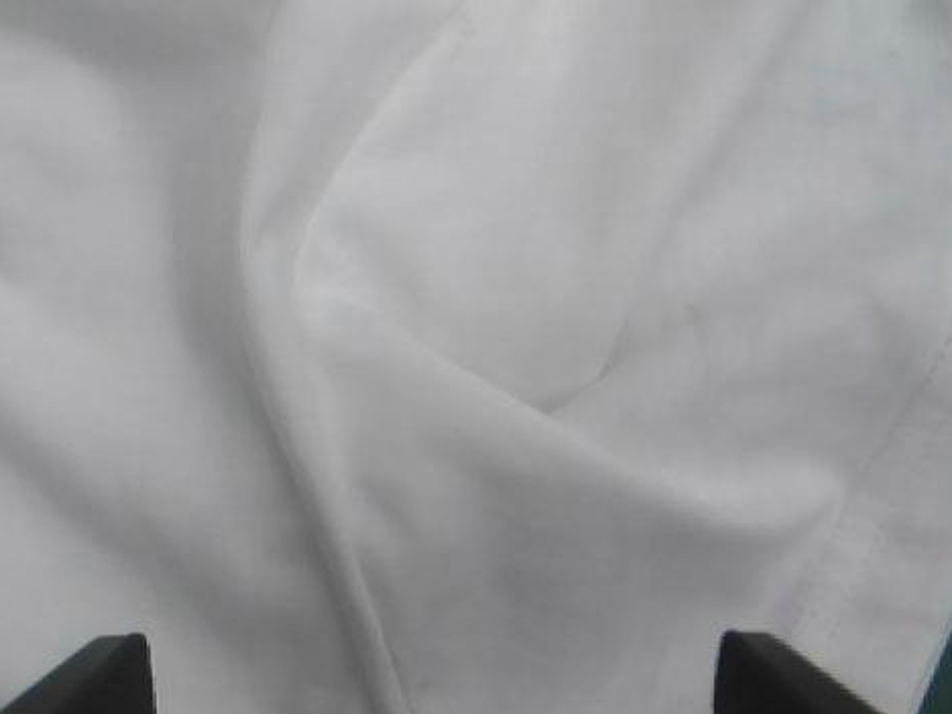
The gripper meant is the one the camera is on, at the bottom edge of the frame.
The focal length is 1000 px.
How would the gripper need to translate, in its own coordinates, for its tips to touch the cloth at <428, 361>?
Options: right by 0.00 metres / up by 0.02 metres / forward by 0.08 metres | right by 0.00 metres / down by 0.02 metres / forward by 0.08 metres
right by 0.00 metres / up by 0.02 metres / forward by 0.08 metres
